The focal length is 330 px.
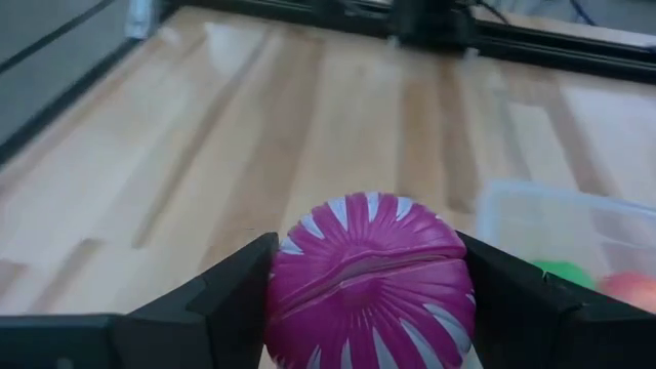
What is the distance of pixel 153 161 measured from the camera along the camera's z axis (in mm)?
287

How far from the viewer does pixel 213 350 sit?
61mm

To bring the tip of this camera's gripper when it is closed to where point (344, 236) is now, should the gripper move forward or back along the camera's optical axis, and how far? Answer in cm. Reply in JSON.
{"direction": "back", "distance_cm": 3.6}

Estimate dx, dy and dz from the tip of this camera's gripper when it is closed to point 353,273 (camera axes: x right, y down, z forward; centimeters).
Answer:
(-0.6, -0.1, -4.1)

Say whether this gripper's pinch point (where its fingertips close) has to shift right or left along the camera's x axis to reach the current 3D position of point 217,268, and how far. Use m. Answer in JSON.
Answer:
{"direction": "left", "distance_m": 0.037}

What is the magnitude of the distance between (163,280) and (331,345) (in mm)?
195

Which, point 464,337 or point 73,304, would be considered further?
point 73,304

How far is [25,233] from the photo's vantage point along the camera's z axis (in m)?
0.233

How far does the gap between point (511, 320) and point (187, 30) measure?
490mm

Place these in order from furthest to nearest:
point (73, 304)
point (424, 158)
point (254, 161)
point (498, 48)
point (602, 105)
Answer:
1. point (498, 48)
2. point (602, 105)
3. point (424, 158)
4. point (254, 161)
5. point (73, 304)

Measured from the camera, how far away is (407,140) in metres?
0.337

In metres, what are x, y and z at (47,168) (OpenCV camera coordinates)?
(-0.231, -0.016, 0.271)

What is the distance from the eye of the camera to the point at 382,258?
0.070 meters

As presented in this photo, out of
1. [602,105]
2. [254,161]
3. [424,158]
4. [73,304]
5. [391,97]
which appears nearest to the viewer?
[73,304]

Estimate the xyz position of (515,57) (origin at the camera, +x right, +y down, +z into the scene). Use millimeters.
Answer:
(261, -182, 464)

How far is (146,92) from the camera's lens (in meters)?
0.346

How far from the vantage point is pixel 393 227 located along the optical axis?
0.247ft

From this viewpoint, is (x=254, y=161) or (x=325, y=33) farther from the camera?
(x=325, y=33)

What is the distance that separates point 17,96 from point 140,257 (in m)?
0.240

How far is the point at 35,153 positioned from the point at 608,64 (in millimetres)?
673

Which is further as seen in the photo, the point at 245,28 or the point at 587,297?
the point at 245,28

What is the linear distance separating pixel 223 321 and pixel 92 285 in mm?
204

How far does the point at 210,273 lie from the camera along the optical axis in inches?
2.98

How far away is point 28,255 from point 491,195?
299 millimetres

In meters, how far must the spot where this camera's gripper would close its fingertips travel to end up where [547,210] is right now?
0.141

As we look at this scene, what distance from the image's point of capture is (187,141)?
30.6 cm

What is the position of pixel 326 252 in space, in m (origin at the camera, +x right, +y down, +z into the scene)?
(-0.001, 0.014, 0.072)
